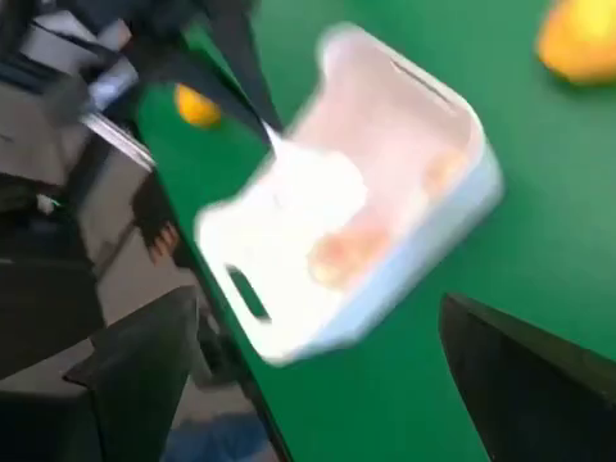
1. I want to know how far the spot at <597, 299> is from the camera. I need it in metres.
Roughly 0.235 metres.
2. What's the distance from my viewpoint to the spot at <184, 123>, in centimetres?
That's 52.3 centimetres.
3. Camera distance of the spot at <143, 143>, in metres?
Depth: 0.586 metres.
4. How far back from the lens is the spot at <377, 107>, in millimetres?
The spot at <377, 107> sits about 335 millimetres away.
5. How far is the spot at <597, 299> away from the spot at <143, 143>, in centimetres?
About 55.4 centimetres apart.
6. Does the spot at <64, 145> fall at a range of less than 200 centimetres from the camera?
no
